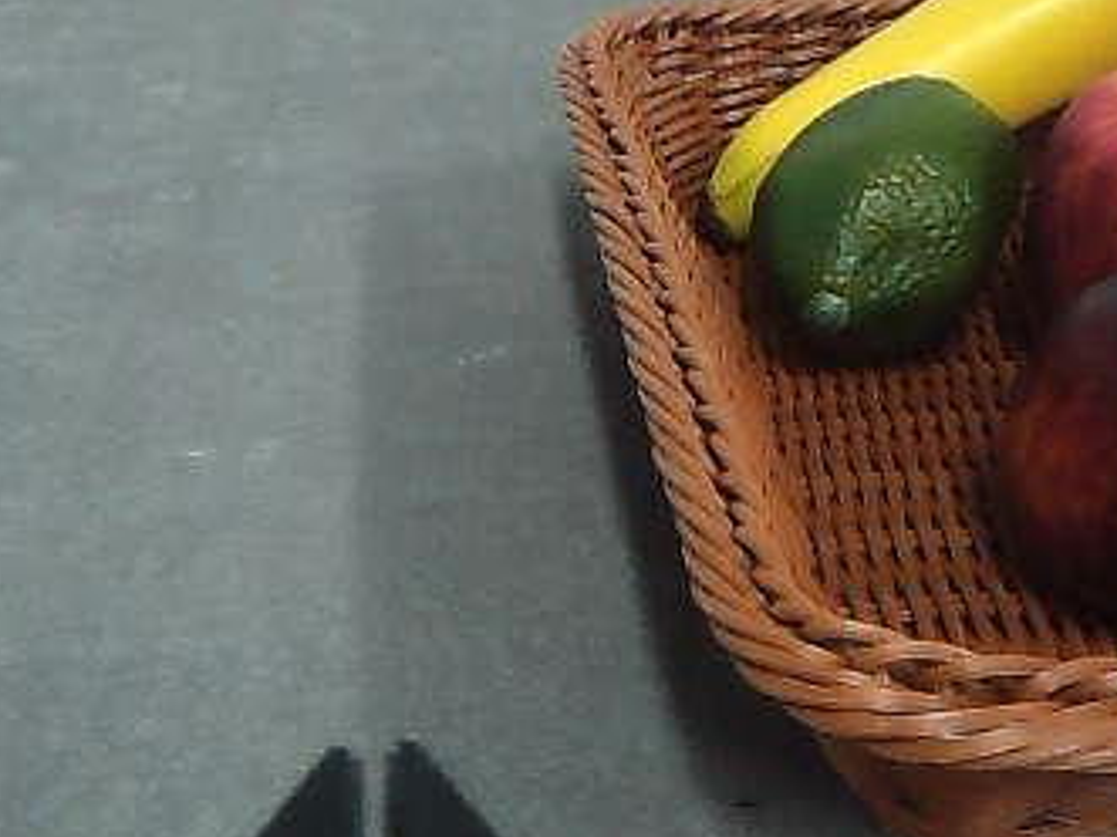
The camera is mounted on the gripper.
To hold on to the part of the wicker basket at column 1007, row 727 with a single half-width crop, which side should I cut away, left or right? -> left
If the photo were flipped horizontally, which side would the wicker basket at column 1007, row 727 be on, right or left? -> left
